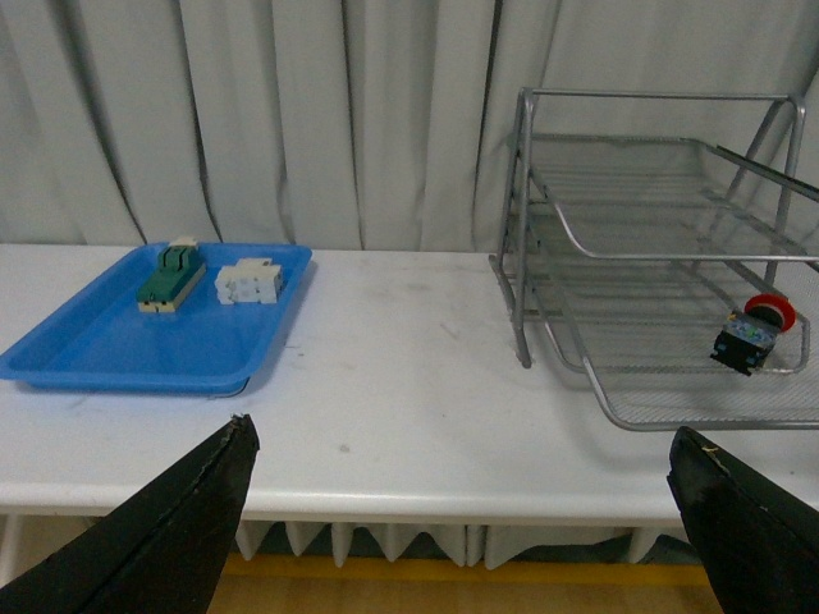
how much to nudge the hand left or right for the button at (755, 337)
[centimetres] Format: JSON Positive means left.
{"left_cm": -26.0}
How far away along the pointing direction is the button at (755, 337) from the gripper fingertips? [centimetres] Format: JSON
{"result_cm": 25.4}
